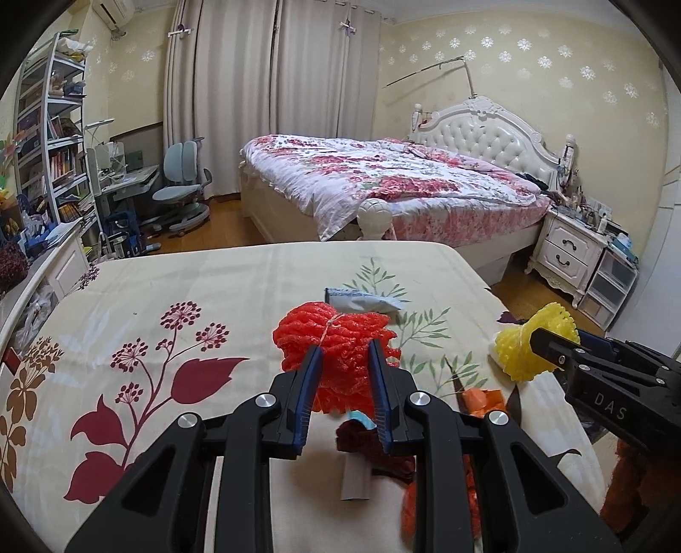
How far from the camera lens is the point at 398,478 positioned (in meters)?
0.153

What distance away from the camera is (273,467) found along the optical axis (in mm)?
155

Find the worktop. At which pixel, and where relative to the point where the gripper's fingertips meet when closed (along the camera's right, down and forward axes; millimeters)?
(192,289), offset (-209, -29, 191)

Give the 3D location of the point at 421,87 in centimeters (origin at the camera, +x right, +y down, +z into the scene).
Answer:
(94.4, -237.9, 235.5)

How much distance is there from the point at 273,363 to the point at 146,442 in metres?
0.150

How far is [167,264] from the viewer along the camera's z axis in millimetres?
375

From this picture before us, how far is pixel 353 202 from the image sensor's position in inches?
27.13

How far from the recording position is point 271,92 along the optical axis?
2141mm

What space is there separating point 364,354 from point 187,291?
0.306m

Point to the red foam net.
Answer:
[336,340]

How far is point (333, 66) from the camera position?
2243mm

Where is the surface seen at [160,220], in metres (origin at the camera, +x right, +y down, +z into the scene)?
(-1.757, -0.635, 2.017)

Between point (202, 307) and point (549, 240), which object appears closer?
point (202, 307)

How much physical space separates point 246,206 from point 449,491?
7.727 ft

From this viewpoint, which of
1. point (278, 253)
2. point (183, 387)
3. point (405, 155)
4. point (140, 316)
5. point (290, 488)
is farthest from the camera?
point (405, 155)

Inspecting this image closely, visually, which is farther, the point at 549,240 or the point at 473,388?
the point at 549,240

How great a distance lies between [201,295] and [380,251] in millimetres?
290

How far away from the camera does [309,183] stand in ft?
2.803

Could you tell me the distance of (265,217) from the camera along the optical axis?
1.683 metres
